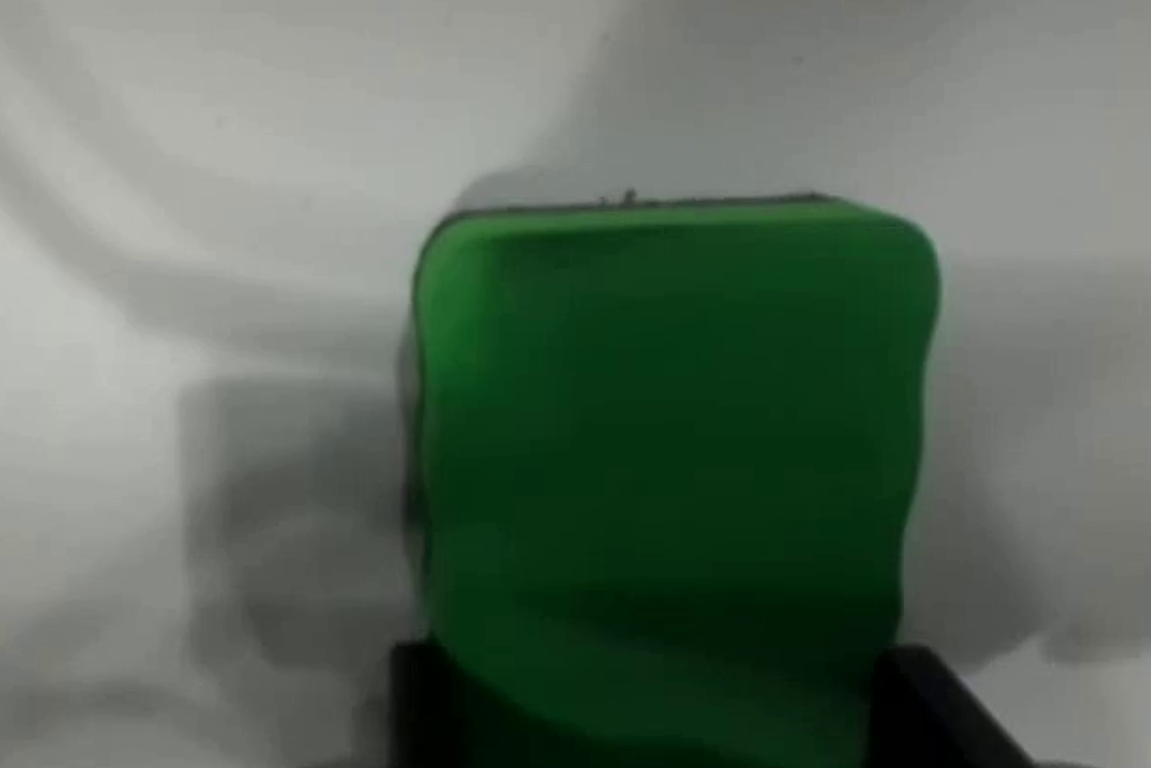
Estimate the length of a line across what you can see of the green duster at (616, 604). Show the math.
Actual span ≈ 5.5 cm
Endpoints: (420, 596), (898, 617)
Span in the image = √((898 - 420)² + (617 - 596)²) = 478 px
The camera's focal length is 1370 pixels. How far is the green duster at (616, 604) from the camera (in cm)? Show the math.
Depth = focal length × actual span / span in the image = 1370 × 5.5 / 478 = 15.8 cm
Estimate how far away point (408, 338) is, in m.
0.159
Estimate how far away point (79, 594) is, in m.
0.168
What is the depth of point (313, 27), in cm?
14.6
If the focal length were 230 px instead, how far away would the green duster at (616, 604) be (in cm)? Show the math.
Depth = focal length × actual span / span in the image = 230 × 5.5 / 478 = 2.6 cm
